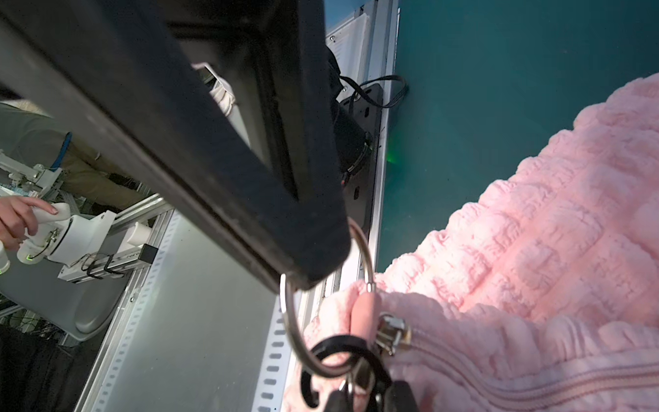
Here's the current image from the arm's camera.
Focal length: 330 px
Q1. Depth to pixel 531,236, please. Give it in inches.
A1. 6.6 inches

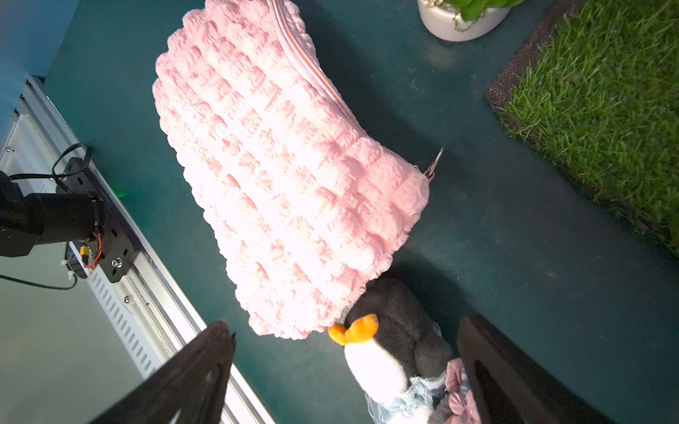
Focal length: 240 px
Q2. Depth to pixel 488,363, please. Give it in inches.
A2. 3.1 inches

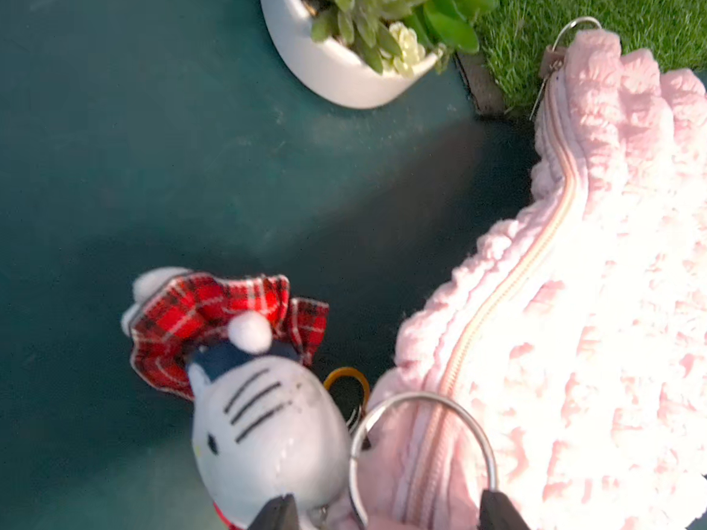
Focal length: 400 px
Q3. Depth to pixel 410,157, please. Give it in inches.
A3. 7.8 inches

